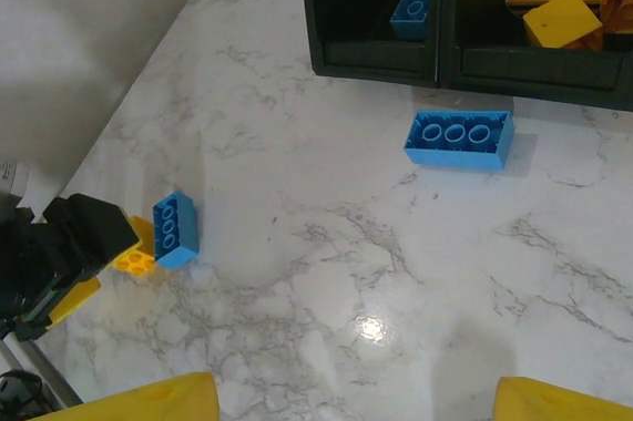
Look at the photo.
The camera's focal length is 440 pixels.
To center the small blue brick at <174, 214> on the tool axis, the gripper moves 162 mm to the left and 77 mm down.
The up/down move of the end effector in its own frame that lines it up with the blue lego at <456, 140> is 6 mm up.
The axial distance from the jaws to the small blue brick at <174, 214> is 285 mm.
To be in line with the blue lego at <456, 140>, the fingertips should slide 65 mm to the right.
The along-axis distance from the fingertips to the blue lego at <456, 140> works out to 217 mm.
